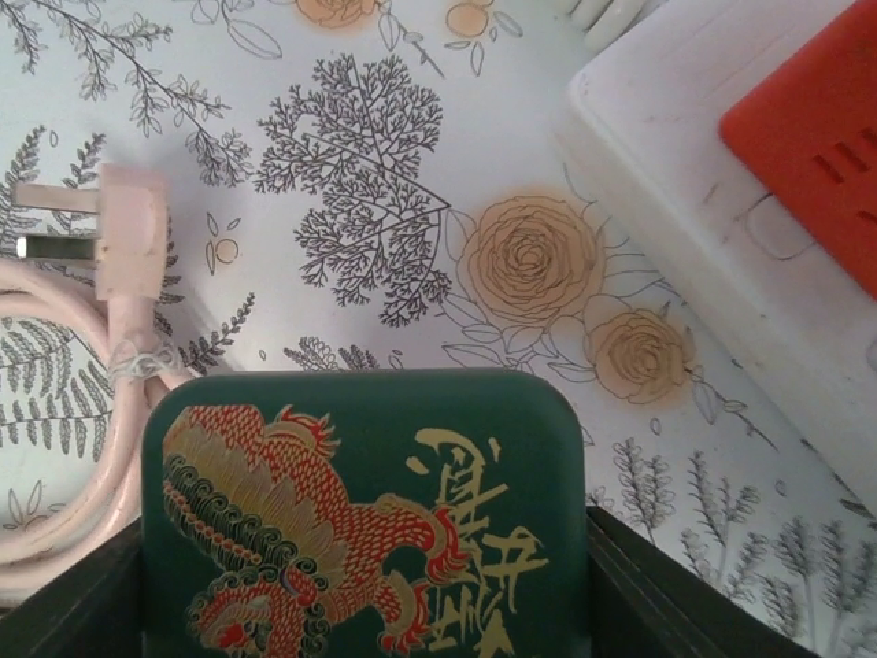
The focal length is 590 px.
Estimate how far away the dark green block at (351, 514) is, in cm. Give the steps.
Physical size ≈ 5.6 cm
Edge pixels: (143, 514), (583, 514)
Size in the image = 583 - 143 = 440 px
Depth = focal length × physical size / size in the image = 590 × 5.6 / 440 = 7.5 cm
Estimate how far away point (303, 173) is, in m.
0.179
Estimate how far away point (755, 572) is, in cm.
16.1
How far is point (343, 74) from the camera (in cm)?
18.1
